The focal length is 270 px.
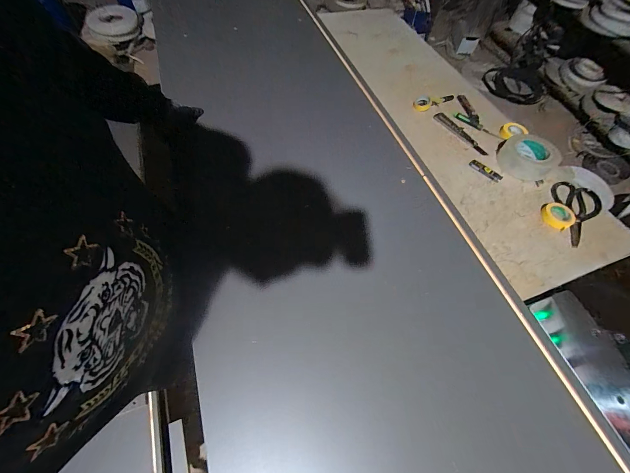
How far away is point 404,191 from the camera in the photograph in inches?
25.11

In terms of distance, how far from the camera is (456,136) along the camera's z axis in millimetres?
746

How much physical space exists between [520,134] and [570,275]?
0.378m

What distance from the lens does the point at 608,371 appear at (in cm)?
67.1

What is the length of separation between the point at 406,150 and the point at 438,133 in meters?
0.186

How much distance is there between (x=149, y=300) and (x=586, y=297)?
107.0 centimetres

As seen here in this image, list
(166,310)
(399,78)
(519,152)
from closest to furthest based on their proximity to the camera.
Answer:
(166,310) < (519,152) < (399,78)

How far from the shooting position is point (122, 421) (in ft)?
2.924

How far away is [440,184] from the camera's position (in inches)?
24.98

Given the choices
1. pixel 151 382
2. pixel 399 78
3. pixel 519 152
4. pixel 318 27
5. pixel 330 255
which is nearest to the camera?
pixel 330 255

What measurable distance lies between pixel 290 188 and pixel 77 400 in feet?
1.531

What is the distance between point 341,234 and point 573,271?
0.488 meters

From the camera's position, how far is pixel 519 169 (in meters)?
0.678

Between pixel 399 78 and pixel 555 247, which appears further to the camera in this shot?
pixel 399 78

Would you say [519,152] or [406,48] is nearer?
[519,152]

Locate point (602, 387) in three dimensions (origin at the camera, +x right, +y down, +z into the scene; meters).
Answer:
(0.722, 0.377, 0.669)

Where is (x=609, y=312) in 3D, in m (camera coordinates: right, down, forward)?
(0.810, 0.209, 0.734)

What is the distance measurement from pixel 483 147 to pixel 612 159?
6.932 ft

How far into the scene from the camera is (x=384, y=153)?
0.669 m

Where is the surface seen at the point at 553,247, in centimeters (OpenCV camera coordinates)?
(51.8, 2.4, 58.0)

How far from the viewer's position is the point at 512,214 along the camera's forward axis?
61.5 centimetres

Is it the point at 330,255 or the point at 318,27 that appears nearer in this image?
the point at 330,255

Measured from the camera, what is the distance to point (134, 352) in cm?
31.7
